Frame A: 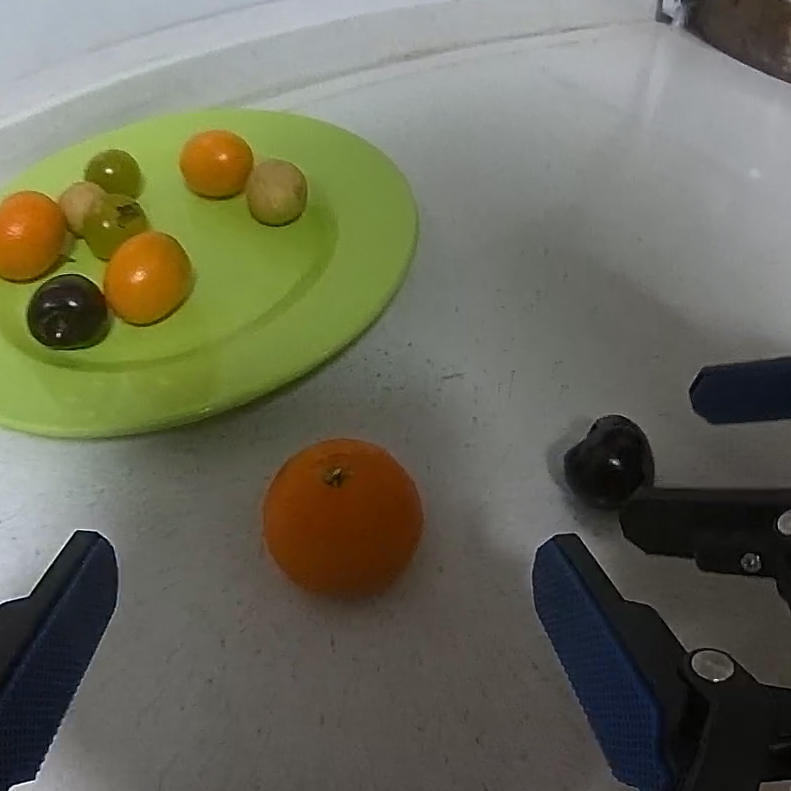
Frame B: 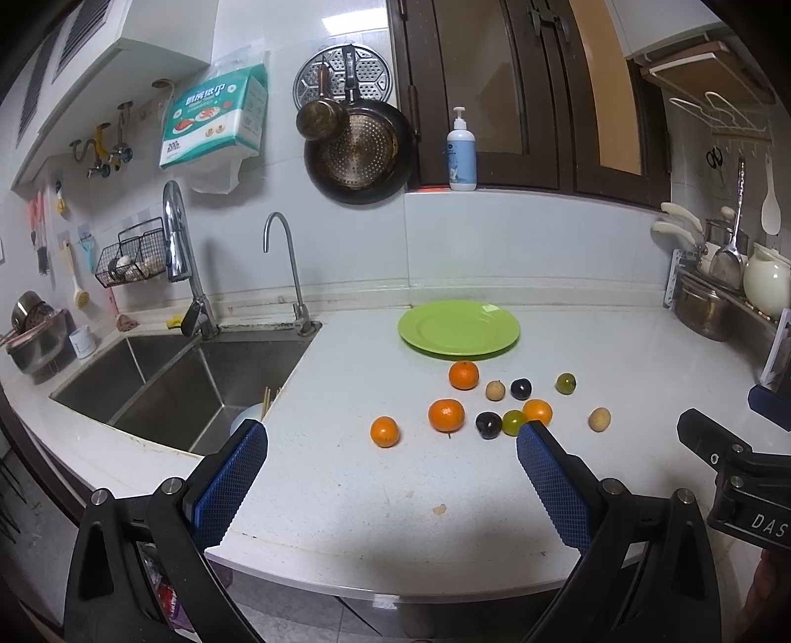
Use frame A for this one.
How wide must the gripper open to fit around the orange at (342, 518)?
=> 4.0 cm
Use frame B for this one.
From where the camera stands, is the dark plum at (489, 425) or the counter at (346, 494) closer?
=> The counter
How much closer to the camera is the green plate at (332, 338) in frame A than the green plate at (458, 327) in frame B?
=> 35.1 cm
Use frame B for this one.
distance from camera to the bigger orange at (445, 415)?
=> 30.9 cm
